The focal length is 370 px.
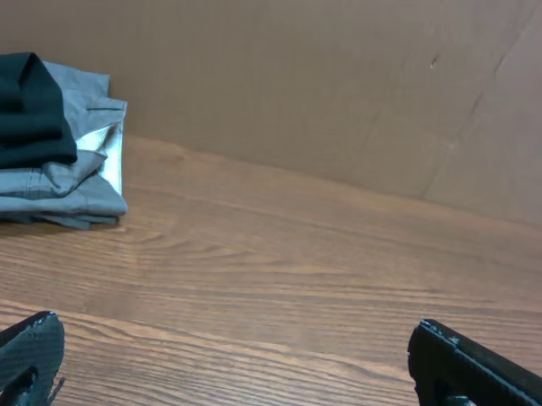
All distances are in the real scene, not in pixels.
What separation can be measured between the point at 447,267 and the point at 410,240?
59 mm

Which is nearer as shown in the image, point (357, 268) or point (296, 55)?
point (357, 268)

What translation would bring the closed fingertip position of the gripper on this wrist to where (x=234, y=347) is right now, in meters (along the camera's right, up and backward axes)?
(-0.021, -0.083, -0.198)

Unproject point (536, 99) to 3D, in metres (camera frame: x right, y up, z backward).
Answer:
(0.412, 0.161, -0.603)

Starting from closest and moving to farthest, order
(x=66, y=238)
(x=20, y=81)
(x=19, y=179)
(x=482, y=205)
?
(x=19, y=179) < (x=66, y=238) < (x=20, y=81) < (x=482, y=205)

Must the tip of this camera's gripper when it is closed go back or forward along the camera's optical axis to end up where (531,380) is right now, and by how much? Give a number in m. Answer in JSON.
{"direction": "back", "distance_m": 0.028}

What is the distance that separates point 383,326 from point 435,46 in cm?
41.2

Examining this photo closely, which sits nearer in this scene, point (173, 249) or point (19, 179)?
point (19, 179)

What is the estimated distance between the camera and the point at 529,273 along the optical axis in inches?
21.72

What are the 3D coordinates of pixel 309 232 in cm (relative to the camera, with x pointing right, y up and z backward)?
(4.9, -3.8, -47.6)

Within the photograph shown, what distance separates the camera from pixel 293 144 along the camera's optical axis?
612mm

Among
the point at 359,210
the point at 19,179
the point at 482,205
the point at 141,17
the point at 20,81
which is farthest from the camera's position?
the point at 482,205

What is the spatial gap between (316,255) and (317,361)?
0.149 meters

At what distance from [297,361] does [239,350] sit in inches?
1.90

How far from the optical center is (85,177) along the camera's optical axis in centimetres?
36.7

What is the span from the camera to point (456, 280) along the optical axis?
1.577 ft

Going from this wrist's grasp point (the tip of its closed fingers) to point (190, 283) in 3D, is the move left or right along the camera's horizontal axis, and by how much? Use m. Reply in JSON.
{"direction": "left", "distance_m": 0.067}

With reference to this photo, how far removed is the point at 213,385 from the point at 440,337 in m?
0.216

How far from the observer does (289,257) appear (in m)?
0.421

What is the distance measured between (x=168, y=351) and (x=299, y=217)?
0.278 m

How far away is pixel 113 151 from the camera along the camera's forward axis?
17.52 inches

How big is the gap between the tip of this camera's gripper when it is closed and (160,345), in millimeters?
209

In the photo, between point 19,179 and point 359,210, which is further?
point 359,210

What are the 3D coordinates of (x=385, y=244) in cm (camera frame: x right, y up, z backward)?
(15.3, -5.6, -50.8)

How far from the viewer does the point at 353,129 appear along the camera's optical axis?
0.605 metres

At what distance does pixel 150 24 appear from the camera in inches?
19.77

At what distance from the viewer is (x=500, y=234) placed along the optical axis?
2.118 ft
